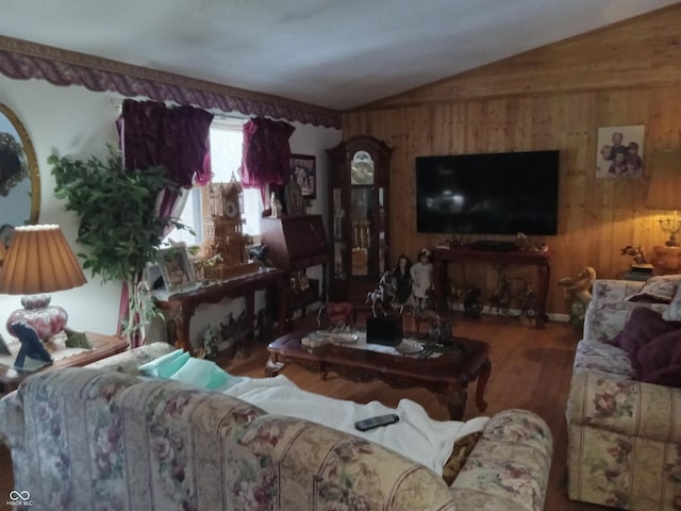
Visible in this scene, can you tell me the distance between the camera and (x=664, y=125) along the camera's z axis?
4.54 m

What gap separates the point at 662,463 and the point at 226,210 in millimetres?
3269

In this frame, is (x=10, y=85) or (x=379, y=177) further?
(x=379, y=177)

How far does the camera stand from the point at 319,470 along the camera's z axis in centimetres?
111

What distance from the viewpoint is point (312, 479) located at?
1123 mm

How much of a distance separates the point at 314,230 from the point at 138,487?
152 inches

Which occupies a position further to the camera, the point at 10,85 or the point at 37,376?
the point at 10,85

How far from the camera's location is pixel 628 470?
2.18 metres

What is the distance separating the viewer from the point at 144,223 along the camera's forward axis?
10.7 feet

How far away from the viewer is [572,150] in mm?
4949

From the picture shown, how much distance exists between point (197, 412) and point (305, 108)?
14.7 feet

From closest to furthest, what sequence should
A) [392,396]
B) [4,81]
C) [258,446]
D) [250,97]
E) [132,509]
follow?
[258,446], [132,509], [4,81], [392,396], [250,97]

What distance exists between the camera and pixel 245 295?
437 centimetres

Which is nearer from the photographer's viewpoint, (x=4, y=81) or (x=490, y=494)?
(x=490, y=494)

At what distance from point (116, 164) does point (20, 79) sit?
67 cm

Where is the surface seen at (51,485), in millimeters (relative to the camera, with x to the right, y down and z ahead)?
(-968, 772, 1737)

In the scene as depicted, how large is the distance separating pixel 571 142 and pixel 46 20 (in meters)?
4.36

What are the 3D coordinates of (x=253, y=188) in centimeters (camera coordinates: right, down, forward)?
(-83, -63, 494)

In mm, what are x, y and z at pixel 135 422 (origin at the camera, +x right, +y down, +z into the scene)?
(-573, 466, 1450)

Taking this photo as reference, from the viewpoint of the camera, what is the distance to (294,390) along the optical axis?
2.27 meters

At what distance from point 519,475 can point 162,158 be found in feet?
10.2

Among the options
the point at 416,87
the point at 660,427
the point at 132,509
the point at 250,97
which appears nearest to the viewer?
the point at 132,509

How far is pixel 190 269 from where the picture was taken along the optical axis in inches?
150
